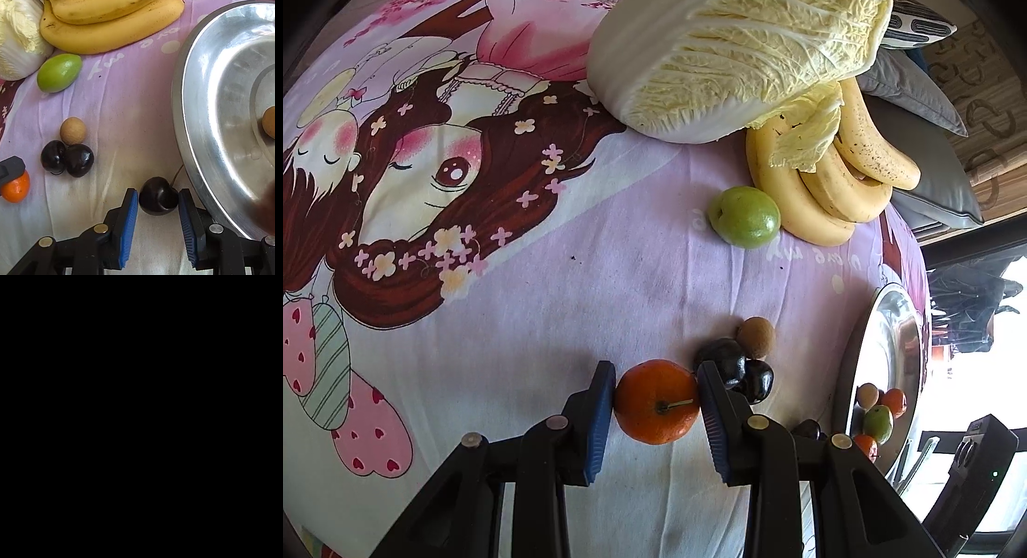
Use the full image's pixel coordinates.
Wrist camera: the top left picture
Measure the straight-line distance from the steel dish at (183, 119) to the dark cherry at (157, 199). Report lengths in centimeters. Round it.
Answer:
Around 5 cm, point to point.
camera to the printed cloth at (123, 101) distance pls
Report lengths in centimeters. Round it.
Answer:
I'd estimate 16 cm.
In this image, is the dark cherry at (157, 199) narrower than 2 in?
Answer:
Yes
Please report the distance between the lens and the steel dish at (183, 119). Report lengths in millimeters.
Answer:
111 mm.
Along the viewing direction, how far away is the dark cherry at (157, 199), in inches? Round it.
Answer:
Close to 5 in.
